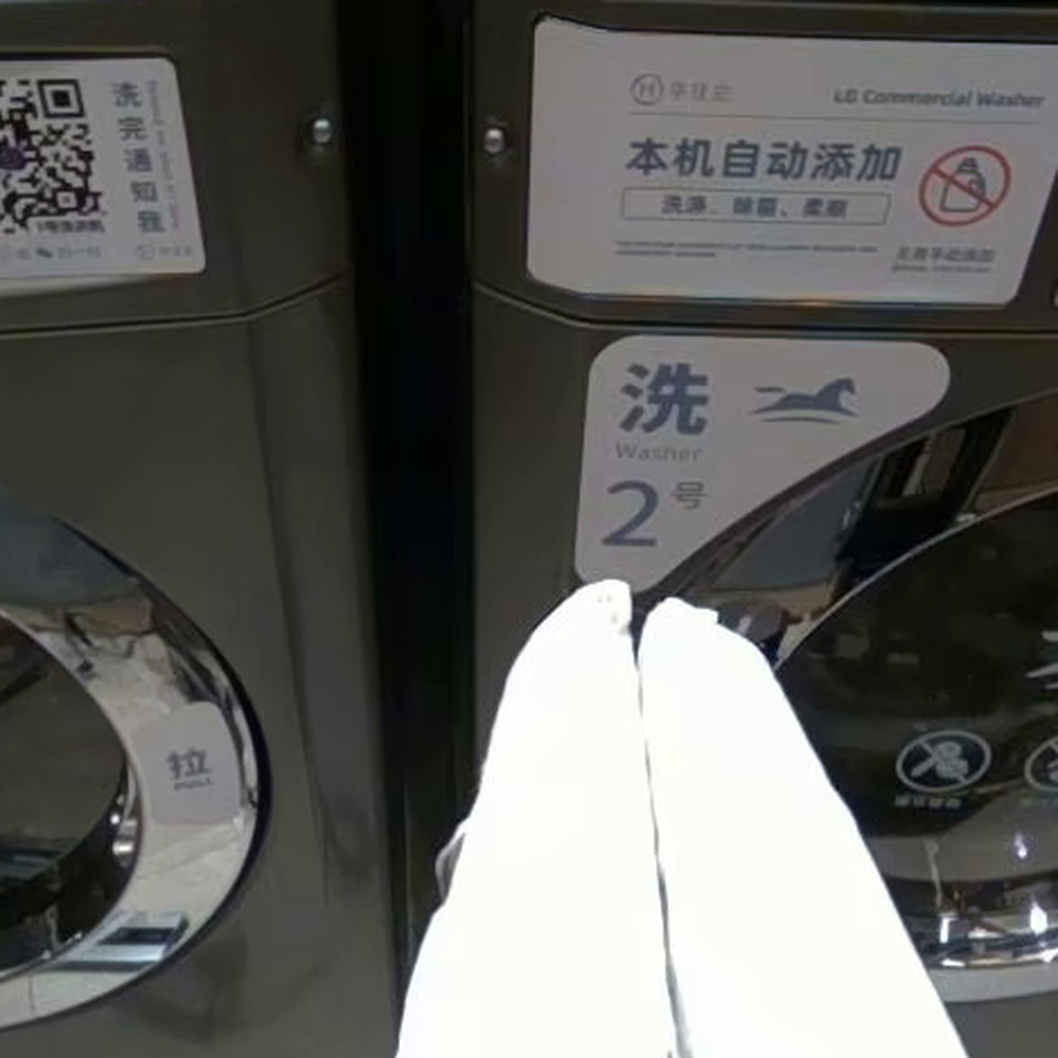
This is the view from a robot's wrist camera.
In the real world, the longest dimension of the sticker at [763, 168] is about 7 inches.
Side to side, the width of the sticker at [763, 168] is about 4 inches.
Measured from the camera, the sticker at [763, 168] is 21 inches away.
